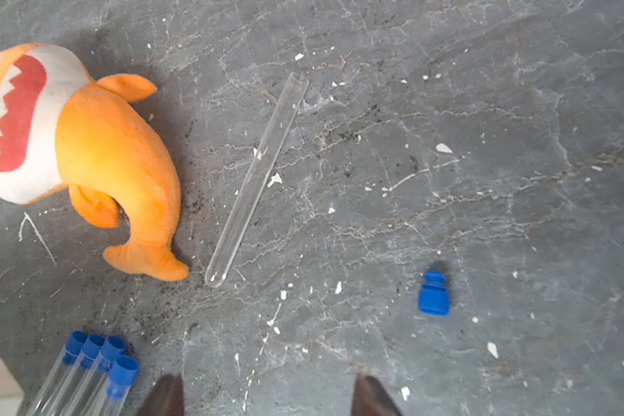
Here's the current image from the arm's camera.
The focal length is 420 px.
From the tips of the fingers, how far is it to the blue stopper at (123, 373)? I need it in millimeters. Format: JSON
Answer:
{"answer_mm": 241}
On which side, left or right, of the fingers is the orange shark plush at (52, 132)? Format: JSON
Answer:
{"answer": "left"}
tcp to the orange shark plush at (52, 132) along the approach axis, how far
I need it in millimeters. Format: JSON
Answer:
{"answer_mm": 208}
